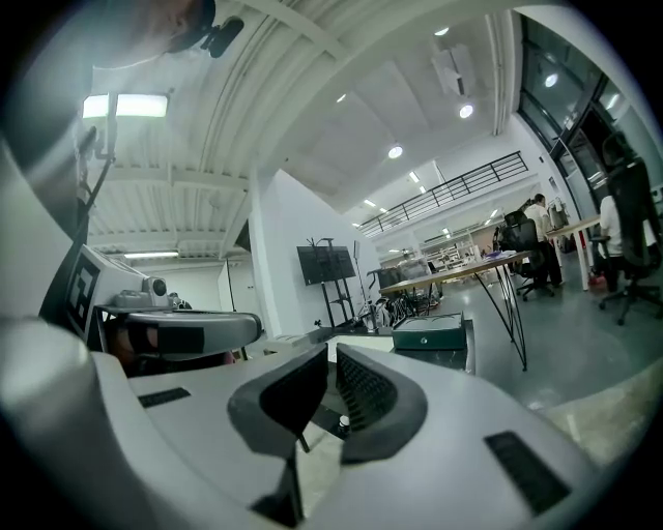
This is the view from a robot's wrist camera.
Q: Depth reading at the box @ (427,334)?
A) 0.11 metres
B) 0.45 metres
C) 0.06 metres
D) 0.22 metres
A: B) 0.45 metres
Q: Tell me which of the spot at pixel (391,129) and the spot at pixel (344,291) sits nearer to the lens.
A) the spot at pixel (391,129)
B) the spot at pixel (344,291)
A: B) the spot at pixel (344,291)
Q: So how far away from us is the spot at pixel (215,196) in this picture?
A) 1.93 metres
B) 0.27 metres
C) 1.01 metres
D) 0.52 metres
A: A) 1.93 metres
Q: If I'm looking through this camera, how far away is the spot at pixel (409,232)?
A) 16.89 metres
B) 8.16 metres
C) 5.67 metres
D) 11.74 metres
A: C) 5.67 metres
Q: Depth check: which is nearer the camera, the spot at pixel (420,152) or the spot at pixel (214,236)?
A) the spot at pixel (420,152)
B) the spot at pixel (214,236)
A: B) the spot at pixel (214,236)
